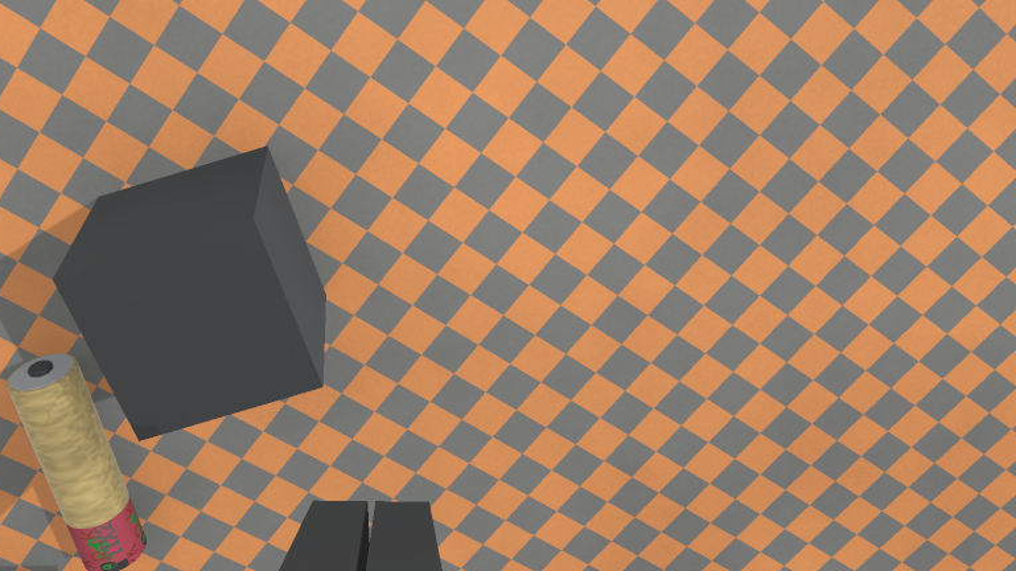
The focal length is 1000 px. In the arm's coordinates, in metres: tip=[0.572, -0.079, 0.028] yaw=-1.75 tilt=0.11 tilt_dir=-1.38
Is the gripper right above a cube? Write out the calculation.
Cube: at (198, 295)
Going straight down, the gripper lands at: (361, 218)
Offset right in the picture ≈ -0.028 m
Offset up in the picture ≈ 0.002 m
Picture right, in the arm's axes = (cos(yaw), sin(yaw)) = (cos(-1.75), sin(-1.75)) = (-0.178, -0.984)
Picture up, in the arm's axes = (-sin(yaw), cos(yaw)) = (0.984, -0.178)
Move = offset right × picture right + offset up × picture up = -0.028 × (-0.178, -0.984) + 0.002 × (0.984, -0.178) = (0.007, 0.027) m
Goal = tip + move = (0.572, -0.079) + (0.007, 0.027) = (0.579, -0.052) m
Distance to move = √(0.007² + 0.027²) = 0.028 m
Lined up (within 0.02 m)? 0.028 ≥ 0.02, so no
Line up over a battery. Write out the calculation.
Battery: at (77, 460)
Going straight down, the gripper lands at: (361, 218)
Offset right in the picture ≈ -0.060 m
Offset up in the picture ≈ -0.048 m
Picture right, in the arm's axes = (cos(yaw), sin(yaw)) = (cos(-1.75), sin(-1.75)) = (-0.178, -0.984)
Picture up, in the arm's axes = (-sin(yaw), cos(yaw)) = (0.984, -0.178)
Move = offset right × picture right + offset up × picture up = -0.060 × (-0.178, -0.984) + (-0.048) × (0.984, -0.178) = (-0.037, 0.068) m
Goal = tip + move = (0.572, -0.079) + (-0.037, 0.068) = (0.535, -0.011) m
Distance to move = √((-0.037)² + 0.068²) = 0.077 m
Lined up before the move (within 0.02 m)? 0.077 ≥ 0.02, so no
